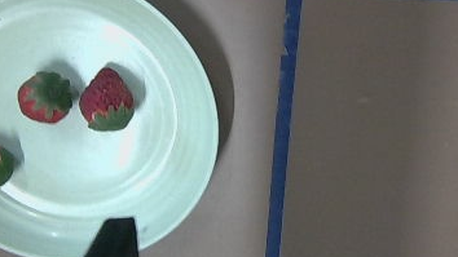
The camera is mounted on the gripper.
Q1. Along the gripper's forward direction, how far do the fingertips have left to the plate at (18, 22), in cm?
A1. 21.5cm

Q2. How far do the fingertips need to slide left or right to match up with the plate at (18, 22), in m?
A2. left 0.171m

